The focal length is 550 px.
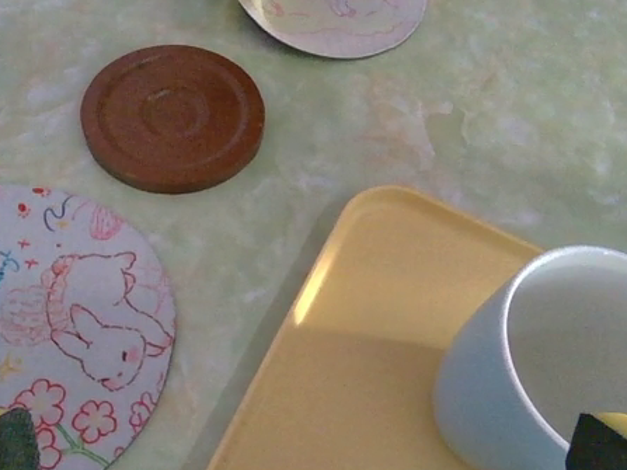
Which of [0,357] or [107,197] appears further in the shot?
[107,197]

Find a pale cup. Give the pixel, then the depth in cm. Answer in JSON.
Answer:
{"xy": [588, 366], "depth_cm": 24.3}

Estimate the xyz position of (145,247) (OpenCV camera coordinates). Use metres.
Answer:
(-0.091, 0.007, 0.295)

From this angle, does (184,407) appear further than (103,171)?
No

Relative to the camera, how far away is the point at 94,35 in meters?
0.365

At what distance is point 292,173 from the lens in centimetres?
33.5

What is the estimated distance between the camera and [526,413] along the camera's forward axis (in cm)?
17.8

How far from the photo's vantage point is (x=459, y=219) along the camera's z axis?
1.061 feet

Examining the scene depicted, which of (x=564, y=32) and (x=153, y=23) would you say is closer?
(x=153, y=23)

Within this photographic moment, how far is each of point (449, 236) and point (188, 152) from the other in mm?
160

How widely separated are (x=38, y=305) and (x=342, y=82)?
0.236m

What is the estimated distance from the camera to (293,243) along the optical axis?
31.2 cm

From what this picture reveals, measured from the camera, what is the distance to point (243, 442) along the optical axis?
0.253m

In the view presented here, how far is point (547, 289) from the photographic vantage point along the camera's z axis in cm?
22.2

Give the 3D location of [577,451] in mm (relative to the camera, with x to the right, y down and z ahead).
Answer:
(47, 38, 99)

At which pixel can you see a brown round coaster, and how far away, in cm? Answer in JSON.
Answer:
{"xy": [170, 115], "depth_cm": 33.3}

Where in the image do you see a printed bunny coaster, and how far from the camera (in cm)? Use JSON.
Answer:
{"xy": [0, 303], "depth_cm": 26.9}

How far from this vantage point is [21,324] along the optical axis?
0.266m

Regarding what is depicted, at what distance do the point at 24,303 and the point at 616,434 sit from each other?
0.267m

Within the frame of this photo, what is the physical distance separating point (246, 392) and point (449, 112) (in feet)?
0.755
